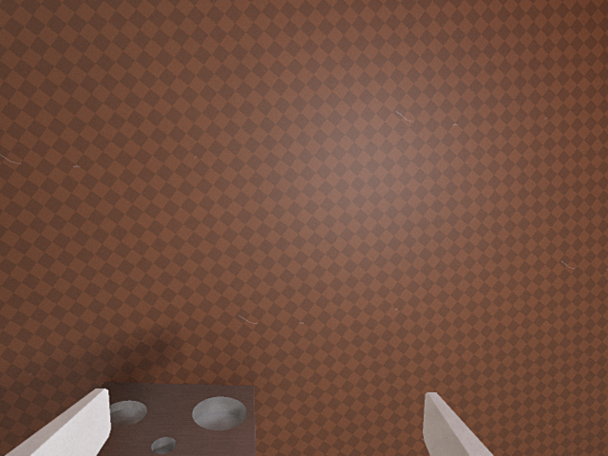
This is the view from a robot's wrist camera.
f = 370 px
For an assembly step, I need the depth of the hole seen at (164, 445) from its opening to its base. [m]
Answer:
0.007
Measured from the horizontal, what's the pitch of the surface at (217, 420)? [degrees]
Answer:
90
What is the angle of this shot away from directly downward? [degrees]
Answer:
12
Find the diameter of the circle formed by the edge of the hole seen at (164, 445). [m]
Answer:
0.014
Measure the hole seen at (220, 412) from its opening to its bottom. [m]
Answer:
0.011
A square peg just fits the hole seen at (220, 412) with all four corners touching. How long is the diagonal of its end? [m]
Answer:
0.036
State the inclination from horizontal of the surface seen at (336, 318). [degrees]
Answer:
0
